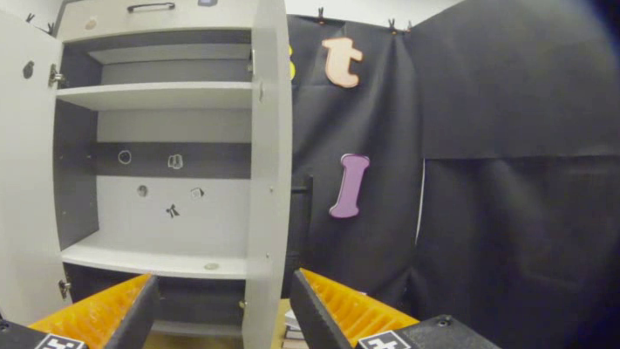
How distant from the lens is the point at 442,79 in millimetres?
1024

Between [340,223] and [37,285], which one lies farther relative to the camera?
[340,223]

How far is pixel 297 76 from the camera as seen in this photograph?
3.602ft

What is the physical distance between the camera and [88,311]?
0.247 ft

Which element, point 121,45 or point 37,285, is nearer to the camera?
point 37,285

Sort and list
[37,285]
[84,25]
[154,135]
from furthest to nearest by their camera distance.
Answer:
[154,135], [84,25], [37,285]

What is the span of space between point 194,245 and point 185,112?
1.545ft

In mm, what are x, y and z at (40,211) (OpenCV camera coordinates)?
(-536, 98, 363)

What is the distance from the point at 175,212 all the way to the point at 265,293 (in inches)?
21.53

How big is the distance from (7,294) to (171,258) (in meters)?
0.41

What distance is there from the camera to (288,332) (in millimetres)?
707

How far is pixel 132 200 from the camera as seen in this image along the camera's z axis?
713mm

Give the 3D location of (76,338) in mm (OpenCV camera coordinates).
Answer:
(-77, 74, 57)

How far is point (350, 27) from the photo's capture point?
114.9 cm

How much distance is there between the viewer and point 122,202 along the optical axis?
2.299 ft

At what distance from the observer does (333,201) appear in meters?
1.15

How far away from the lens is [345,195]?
115.9cm

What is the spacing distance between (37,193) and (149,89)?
0.35 m

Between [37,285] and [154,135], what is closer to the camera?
[37,285]

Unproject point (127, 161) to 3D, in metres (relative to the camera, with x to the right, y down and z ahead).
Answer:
(-0.540, -0.042, 0.703)

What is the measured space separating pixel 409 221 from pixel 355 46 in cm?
90.7

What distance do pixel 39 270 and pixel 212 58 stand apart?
2.594ft

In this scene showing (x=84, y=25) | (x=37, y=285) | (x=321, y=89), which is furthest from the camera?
(x=321, y=89)
